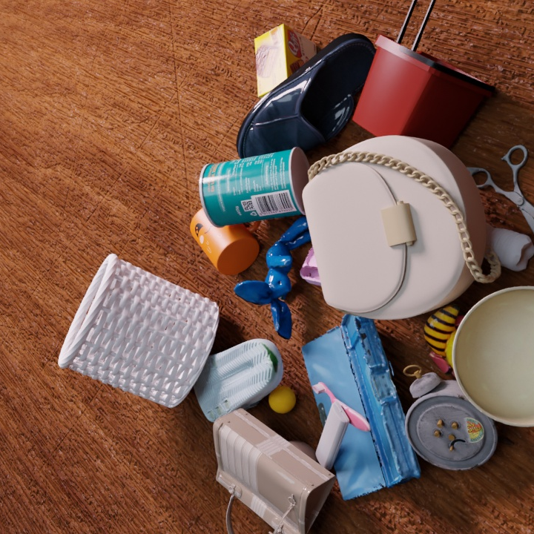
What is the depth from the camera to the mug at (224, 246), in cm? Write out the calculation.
Edge pixels: (202, 208), (246, 269)
Physical size parallel to the image plane: about 12.1 cm
Size in the image = sqrt((246 - 202)^2 + (269 - 208)^2) = 75 px
Focal length: about 680 px
Distance from the camera = focal length * physical size / size in the image = 680 * 12.1 / 75 = 109.7 cm
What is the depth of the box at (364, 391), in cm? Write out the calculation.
Edge pixels: (344, 315), (392, 486)
Physical size parallel to the image plane: about 23.7 cm
Size in the image = sqrt((392 - 344)^2 + (486 - 315)^2) = 178 px
Distance from the camera = focal length * physical size / size in the image = 680 * 23.7 / 178 = 90.5 cm
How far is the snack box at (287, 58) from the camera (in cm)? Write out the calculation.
Edge pixels: (257, 90), (316, 46)
Physical size parallel to the image plane: about 11.5 cm
Size in the image = sqrt((316 - 257)^2 + (90 - 46)^2) = 74 px
Distance from the camera = focal length * physical size / size in the image = 680 * 11.5 / 74 = 105.7 cm
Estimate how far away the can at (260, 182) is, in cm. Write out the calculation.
Edge pixels: (200, 197), (308, 180)
Physical size parallel to the image plane: about 16.4 cm
Size in the image = sqrt((308 - 200)^2 + (197 - 180)^2) = 109 px
Distance from the camera = focal length * physical size / size in the image = 680 * 16.4 / 109 = 102.3 cm
